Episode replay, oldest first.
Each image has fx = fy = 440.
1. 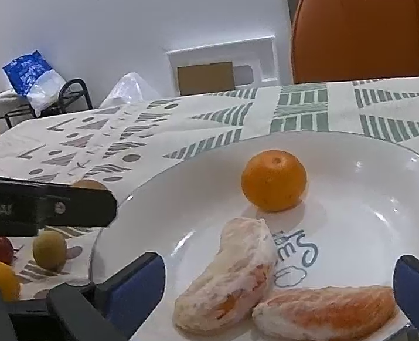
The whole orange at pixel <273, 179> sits 28cm from the camera.
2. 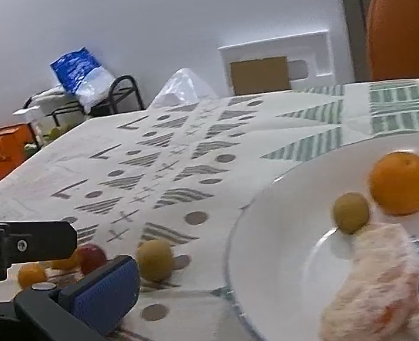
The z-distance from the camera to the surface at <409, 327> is 18cm.
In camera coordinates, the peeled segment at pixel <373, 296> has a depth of 19cm.
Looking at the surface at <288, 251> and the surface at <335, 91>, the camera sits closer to the surface at <288, 251>.
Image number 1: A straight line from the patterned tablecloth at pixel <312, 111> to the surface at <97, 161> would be 23cm long.
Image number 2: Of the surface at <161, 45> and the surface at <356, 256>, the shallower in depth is the surface at <356, 256>.
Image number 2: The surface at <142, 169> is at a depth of 45cm.
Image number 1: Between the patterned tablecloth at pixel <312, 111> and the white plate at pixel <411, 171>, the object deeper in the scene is the patterned tablecloth.
